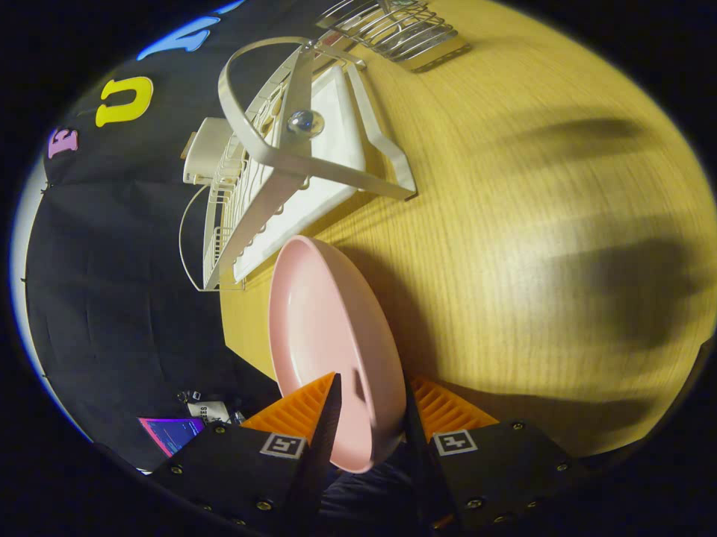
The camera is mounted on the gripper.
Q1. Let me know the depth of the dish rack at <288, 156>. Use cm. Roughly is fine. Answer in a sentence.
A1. Seen from the camera, the dish rack at <288, 156> lies at a depth of 8 cm.

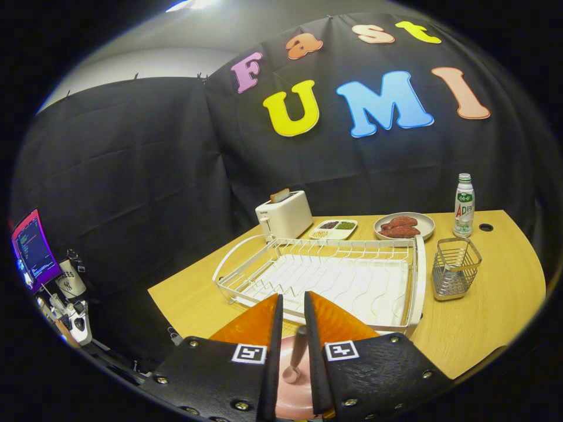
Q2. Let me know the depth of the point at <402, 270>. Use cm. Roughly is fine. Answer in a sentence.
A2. Seen from the camera, the point at <402, 270> lies at a depth of 34 cm.

